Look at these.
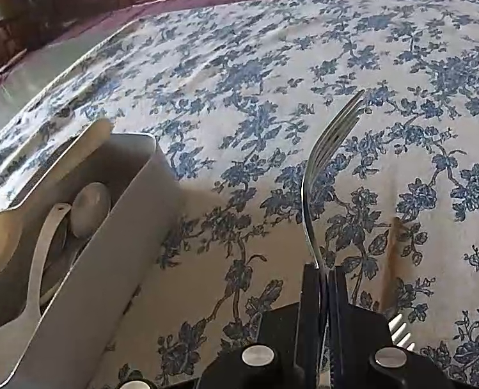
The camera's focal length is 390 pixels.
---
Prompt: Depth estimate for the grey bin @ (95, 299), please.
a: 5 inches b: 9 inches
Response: b

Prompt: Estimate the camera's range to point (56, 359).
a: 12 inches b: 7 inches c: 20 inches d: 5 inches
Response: b

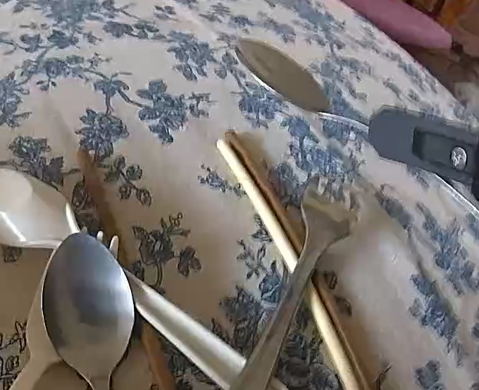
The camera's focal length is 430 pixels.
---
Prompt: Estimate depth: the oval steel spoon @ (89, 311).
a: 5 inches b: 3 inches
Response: a

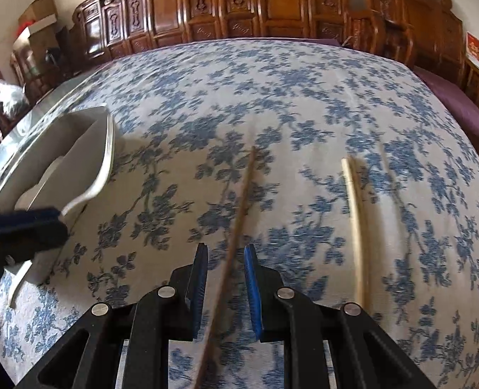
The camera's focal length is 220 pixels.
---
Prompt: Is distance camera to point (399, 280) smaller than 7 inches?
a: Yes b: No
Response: a

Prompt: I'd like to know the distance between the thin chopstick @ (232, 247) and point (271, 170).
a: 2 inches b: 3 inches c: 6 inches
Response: b

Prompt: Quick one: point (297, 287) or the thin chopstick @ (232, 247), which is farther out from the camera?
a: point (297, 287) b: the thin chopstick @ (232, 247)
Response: b

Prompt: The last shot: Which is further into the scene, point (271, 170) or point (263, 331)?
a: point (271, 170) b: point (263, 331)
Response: a

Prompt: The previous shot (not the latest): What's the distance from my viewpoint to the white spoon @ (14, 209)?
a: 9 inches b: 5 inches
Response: b

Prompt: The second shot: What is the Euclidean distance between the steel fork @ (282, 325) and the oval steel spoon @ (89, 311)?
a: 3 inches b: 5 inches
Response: a

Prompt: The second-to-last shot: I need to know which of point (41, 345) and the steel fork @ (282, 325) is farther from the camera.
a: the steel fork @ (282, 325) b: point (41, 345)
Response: a

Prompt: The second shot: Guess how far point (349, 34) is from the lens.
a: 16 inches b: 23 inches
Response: a

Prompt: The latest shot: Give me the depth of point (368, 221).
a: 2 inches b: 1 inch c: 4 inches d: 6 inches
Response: d

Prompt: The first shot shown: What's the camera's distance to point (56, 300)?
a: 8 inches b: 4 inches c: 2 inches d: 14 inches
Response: a

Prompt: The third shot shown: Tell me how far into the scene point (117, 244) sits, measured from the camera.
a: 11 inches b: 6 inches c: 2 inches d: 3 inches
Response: b

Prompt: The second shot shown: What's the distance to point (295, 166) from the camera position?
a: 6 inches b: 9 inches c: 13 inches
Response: b

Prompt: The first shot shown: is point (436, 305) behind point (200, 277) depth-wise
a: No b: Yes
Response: a

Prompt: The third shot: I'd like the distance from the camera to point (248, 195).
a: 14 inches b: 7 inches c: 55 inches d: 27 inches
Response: b

